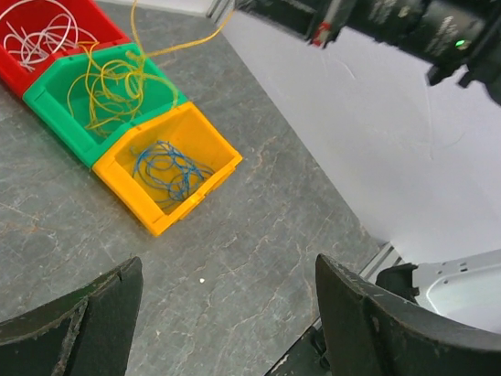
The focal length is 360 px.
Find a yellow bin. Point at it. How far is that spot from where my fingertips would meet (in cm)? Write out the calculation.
Where the fingertips would meet: at (227, 267), depth ≈ 14.9 cm
Yellow bin: at (184, 127), depth ≈ 55.4 cm
Ahead = object depth - fingertip depth = 55.4 - 14.9 = 40.5 cm
Right of the fingertips ≈ -7.4 cm
Down from the fingertips ≈ -16.3 cm
Distance = √(ahead² + right² + down²) = √(40.5² + (-7.4)² + (-16.3)²) = 44.3 cm
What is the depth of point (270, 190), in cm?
67.9
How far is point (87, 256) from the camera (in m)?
0.42
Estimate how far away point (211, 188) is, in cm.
48.7
